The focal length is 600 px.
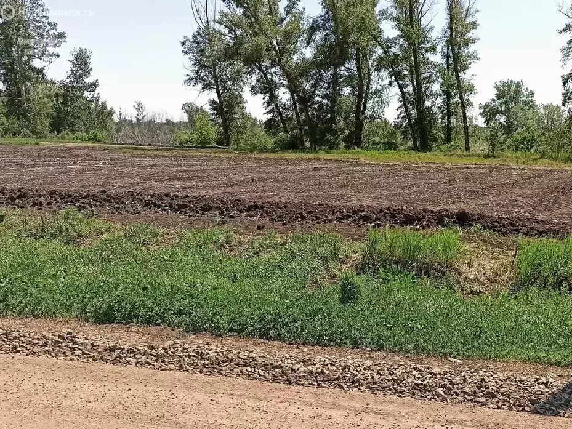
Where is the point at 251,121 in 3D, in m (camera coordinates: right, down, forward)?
(-3.14, -8.47, 54.93)

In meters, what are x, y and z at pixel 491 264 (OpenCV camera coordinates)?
(3.45, 0.84, 10.04)

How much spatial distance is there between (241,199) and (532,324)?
1073 cm

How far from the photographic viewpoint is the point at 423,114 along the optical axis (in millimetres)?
50271

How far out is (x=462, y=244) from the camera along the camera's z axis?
1041cm

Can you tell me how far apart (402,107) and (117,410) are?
50260mm

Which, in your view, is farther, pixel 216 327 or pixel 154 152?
pixel 154 152

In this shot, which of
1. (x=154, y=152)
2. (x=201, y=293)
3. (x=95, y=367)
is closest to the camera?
(x=95, y=367)

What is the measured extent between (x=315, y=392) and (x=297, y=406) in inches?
13.7

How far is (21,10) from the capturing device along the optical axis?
5716 cm

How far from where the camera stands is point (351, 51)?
4506 centimetres

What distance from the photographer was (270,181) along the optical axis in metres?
22.0

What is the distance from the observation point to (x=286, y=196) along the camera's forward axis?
1767 cm

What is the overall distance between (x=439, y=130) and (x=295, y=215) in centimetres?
4020

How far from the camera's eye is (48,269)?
887cm

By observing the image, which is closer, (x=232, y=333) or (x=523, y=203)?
(x=232, y=333)

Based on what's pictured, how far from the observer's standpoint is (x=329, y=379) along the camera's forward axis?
17.8ft

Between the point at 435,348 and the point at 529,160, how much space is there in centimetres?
3109

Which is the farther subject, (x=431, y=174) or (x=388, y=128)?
(x=388, y=128)

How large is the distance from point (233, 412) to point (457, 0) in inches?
1766

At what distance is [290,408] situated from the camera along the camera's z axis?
4793 mm

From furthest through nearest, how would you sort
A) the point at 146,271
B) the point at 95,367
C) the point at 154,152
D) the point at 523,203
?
the point at 154,152 → the point at 523,203 → the point at 146,271 → the point at 95,367

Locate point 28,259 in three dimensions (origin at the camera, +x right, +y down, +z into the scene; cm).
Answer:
(-404, 70, 951)
